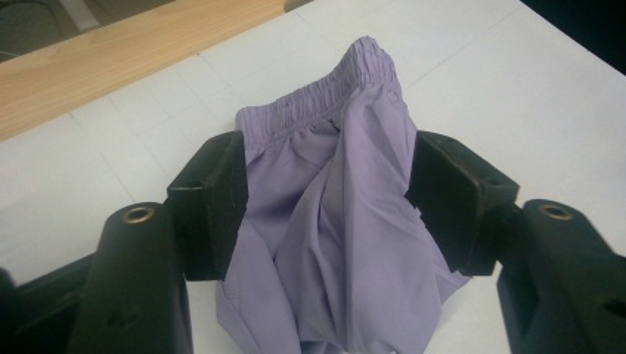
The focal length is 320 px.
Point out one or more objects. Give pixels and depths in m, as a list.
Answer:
- purple fabric (347,250): 0.156 m

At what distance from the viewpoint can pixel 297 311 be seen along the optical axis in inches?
7.06

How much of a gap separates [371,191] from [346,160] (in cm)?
2.1

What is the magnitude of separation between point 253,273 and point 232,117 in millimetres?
151

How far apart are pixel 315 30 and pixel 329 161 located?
0.696 ft

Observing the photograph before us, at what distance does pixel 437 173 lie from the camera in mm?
94

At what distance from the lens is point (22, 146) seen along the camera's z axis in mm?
241

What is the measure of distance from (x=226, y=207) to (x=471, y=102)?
325 mm

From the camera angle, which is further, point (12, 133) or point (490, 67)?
point (490, 67)

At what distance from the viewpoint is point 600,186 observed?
31.3cm

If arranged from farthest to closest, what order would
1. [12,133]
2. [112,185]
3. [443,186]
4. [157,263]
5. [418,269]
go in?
[12,133] > [112,185] > [418,269] > [443,186] > [157,263]

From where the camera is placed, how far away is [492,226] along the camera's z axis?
0.079 m

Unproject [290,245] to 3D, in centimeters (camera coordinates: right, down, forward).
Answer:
(-1.3, 3.9, 18.6)

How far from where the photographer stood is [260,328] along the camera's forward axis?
17.3cm

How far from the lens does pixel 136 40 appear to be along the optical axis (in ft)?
1.060

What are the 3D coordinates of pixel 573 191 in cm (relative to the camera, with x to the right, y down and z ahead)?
(25.0, 1.3, 30.6)

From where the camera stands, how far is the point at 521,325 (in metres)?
0.067

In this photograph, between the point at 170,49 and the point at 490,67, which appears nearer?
the point at 170,49
